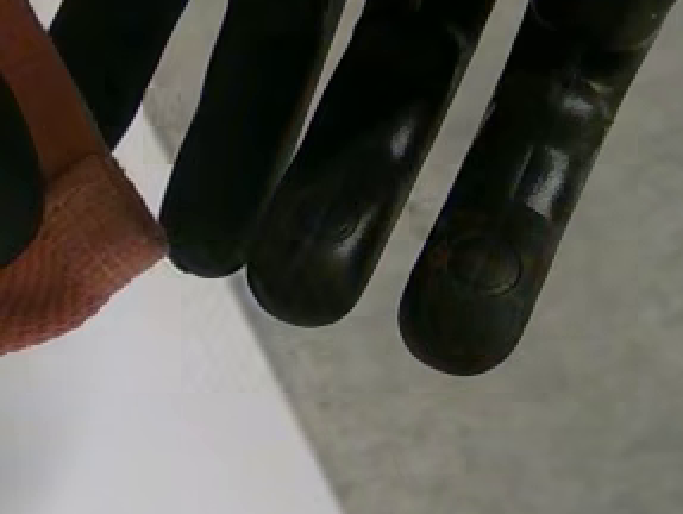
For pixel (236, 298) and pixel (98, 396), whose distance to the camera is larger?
pixel (236, 298)

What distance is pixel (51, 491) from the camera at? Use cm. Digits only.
28.0

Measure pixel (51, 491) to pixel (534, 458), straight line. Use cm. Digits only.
32.7

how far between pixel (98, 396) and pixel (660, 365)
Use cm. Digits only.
31.7

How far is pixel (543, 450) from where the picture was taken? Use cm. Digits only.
53.7

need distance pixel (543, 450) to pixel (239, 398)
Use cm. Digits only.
17.8

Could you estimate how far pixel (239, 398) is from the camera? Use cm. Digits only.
47.3

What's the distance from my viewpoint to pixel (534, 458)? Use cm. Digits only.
53.9

